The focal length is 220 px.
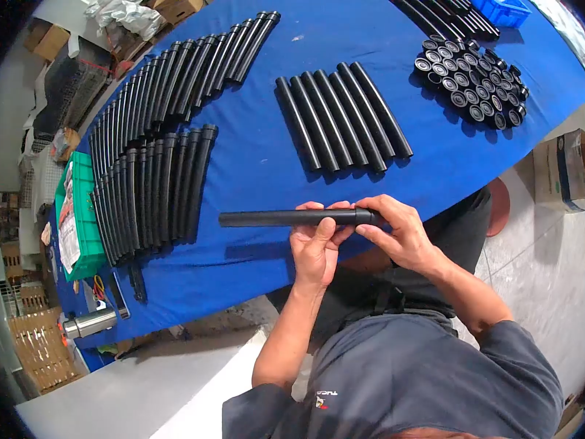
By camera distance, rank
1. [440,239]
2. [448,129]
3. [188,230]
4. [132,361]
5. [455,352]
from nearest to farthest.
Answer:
[455,352], [448,129], [440,239], [188,230], [132,361]

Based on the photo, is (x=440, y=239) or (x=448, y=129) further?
(x=440, y=239)

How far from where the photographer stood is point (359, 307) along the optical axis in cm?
42.1

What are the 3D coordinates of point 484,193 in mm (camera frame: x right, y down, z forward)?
(437, -63, 369)

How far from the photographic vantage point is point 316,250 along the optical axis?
32.1cm

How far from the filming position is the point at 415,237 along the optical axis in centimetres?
26.6

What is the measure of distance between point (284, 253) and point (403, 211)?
227 mm

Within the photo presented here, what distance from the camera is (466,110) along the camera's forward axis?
30.5 cm

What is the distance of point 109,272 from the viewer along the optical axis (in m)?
0.557

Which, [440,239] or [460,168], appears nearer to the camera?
[460,168]

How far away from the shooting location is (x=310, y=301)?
0.343 metres

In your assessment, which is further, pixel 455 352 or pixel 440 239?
pixel 440 239

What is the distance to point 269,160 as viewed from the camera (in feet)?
1.376

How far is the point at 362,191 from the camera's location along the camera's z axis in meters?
0.375

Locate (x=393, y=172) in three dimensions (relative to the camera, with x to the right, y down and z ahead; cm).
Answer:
(17.6, -8.2, 35.7)

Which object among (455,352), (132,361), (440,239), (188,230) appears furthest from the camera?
(132,361)

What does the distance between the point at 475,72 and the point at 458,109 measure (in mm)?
111

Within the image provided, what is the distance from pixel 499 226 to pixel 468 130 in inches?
25.35

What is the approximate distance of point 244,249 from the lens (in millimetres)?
431

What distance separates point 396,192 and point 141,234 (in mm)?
568

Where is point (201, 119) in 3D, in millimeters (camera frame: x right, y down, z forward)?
(-217, -235, 461)

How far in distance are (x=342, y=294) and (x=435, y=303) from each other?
0.212 metres

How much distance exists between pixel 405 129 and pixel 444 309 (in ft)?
1.279
